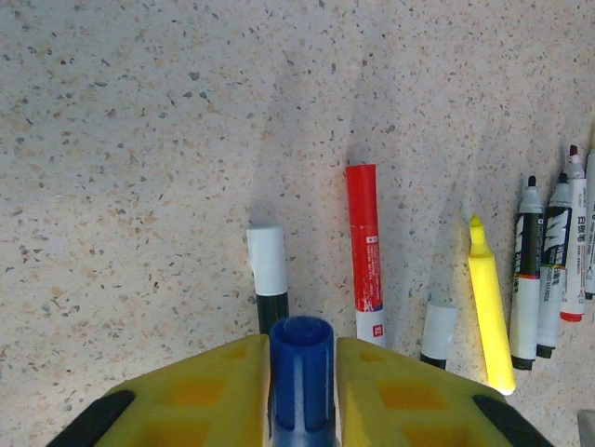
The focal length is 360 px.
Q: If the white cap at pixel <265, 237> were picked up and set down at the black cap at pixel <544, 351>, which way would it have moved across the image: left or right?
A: right
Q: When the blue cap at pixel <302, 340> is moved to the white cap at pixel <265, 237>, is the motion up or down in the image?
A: up
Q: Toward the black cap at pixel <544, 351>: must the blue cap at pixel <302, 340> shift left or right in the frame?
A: right
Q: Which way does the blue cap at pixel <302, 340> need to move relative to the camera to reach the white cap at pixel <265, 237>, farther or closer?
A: farther
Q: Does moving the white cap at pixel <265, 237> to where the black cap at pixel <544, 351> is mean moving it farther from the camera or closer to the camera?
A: farther
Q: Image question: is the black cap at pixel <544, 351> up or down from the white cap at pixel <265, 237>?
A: down
